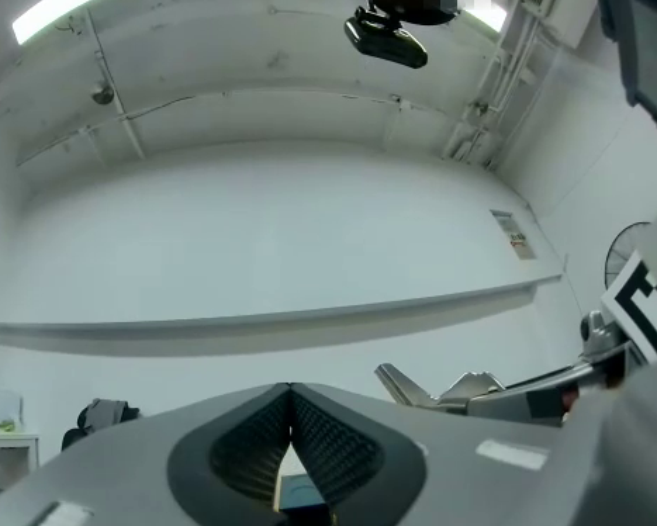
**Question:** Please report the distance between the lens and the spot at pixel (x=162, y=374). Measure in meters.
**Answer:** Approx. 0.808m.

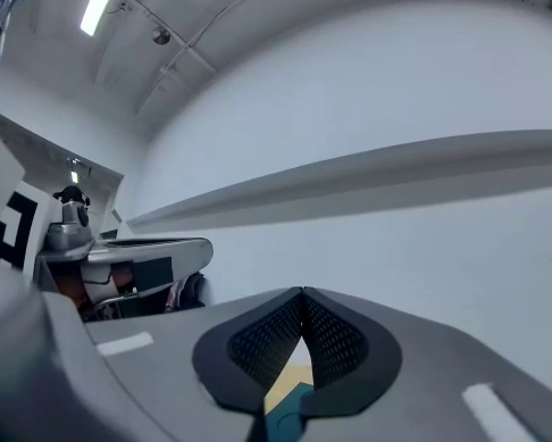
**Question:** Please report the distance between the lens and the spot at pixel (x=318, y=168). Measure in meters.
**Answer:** Approx. 0.618m.

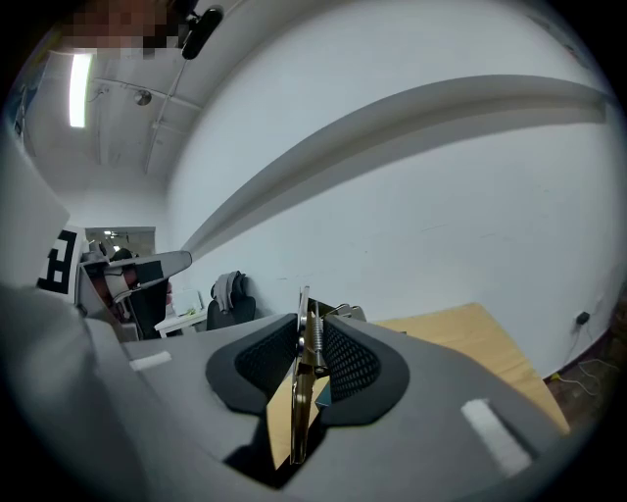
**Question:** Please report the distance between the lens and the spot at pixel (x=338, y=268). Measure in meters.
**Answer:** Approx. 0.636m.

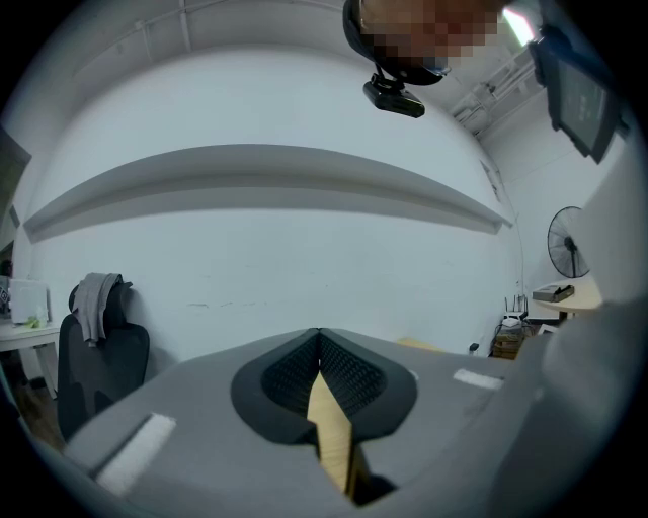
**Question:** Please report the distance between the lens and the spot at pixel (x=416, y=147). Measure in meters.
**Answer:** Approx. 0.670m.

